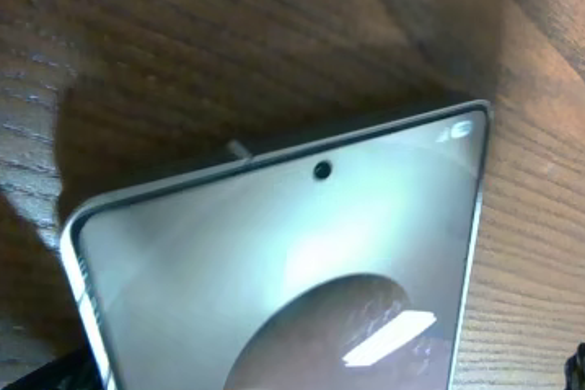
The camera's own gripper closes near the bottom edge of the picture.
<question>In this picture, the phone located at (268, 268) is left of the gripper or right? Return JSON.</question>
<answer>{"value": "left"}</answer>
